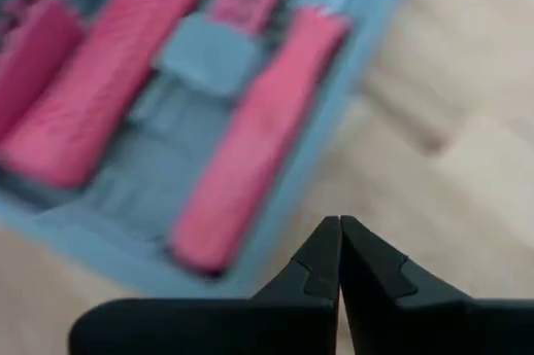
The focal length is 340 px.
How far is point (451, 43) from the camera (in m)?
0.14
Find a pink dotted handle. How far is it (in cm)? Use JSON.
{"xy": [234, 185], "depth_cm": 9.8}
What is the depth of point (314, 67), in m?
0.11
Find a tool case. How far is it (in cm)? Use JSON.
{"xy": [156, 164], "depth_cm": 11.0}
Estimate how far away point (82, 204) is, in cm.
10.6
